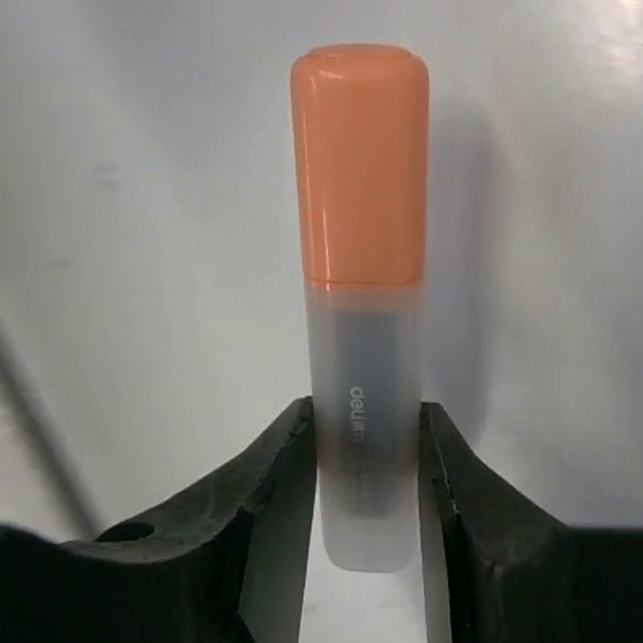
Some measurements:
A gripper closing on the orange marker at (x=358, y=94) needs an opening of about 2.3 cm.
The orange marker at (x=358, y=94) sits 10.8 cm from the camera.
